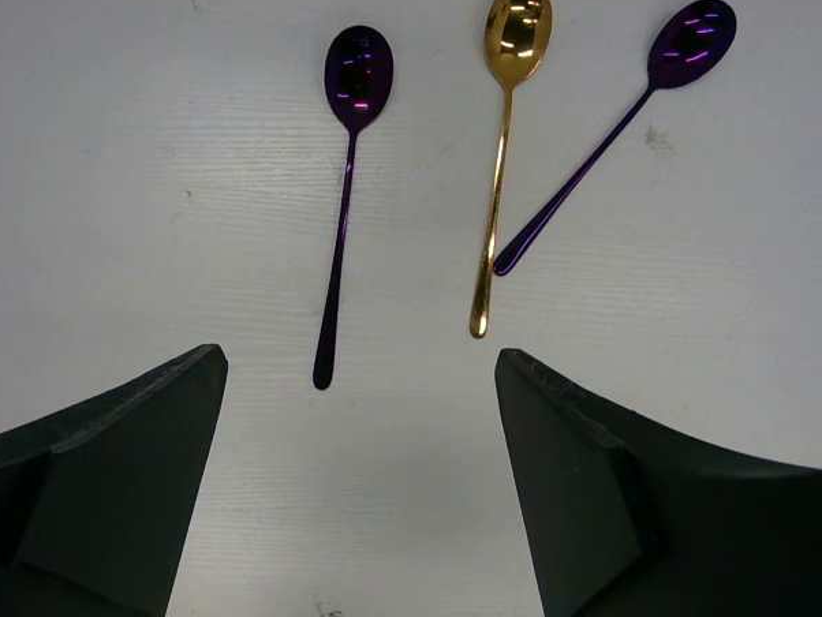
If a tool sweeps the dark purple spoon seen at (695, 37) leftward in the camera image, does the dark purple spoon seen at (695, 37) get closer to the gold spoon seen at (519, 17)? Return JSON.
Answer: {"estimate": "yes"}
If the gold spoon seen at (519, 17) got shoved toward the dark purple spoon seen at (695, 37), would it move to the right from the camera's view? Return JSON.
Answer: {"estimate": "yes"}
